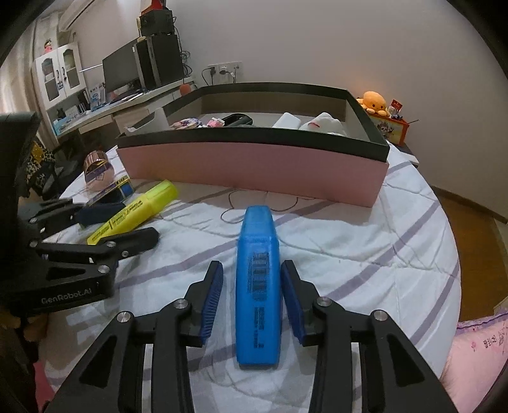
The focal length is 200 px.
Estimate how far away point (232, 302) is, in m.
0.104
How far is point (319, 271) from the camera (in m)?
0.111
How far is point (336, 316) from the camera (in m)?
0.066
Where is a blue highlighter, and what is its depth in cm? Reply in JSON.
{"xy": [259, 280], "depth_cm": 9.9}
